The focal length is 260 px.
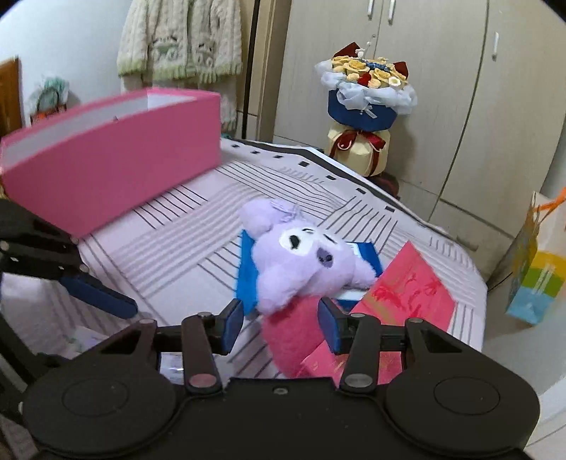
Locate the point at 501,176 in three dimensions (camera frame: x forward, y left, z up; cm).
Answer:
(61.6, -72.4, 22.7)

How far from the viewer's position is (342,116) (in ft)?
2.050

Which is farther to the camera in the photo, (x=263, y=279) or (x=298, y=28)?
(x=298, y=28)

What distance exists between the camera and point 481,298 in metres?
0.242

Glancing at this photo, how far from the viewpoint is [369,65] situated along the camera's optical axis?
1.737 ft

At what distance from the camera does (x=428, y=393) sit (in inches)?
1.79

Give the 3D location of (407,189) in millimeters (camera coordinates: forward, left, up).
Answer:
(851, -452, 201)

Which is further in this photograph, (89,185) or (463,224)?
(463,224)

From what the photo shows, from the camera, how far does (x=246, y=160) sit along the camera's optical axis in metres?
0.416

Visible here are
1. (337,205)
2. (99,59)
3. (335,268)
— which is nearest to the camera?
(335,268)

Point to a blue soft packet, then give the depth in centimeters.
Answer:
(248,283), 19.9 centimeters

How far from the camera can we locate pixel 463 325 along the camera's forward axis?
0.211 meters

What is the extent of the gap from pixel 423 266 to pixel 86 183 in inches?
13.59

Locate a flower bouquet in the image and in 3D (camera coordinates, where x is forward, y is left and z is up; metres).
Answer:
(368, 96), at (0.538, -0.212, 0.361)

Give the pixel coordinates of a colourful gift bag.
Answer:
(534, 276)

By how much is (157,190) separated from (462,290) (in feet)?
1.250

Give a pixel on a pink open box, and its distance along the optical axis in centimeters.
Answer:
(113,159), 22.0 centimeters

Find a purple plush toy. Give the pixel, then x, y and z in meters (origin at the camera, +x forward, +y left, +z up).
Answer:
(301, 269), at (0.160, -0.013, -0.014)

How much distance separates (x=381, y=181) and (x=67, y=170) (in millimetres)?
769

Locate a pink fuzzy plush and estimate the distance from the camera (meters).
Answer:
(294,336), 0.151 meters

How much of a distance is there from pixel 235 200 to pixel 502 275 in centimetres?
97.8

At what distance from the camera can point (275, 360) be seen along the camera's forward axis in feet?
0.521

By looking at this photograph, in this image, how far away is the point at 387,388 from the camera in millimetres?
51
